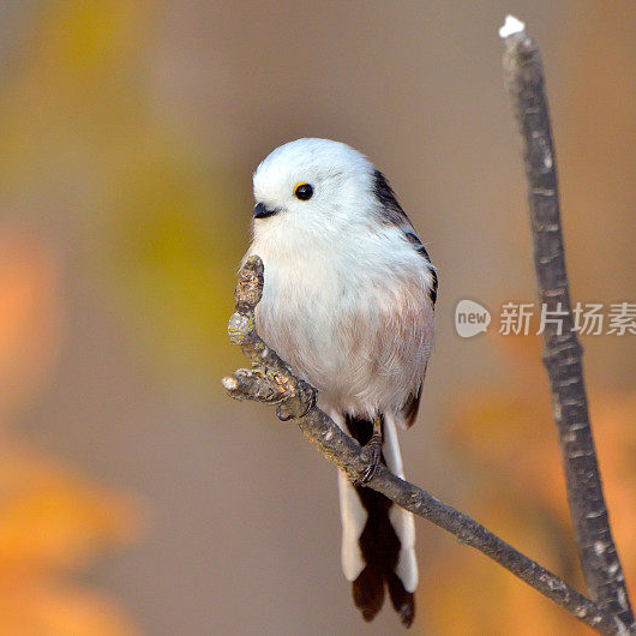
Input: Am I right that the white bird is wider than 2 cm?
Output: Yes.
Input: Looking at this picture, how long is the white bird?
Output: 13.3 cm.
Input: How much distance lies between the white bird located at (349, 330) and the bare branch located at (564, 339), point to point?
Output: 6.1 cm.
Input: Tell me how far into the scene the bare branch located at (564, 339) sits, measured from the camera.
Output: 31.7 cm.
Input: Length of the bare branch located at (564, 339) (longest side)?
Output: 14.3 cm.
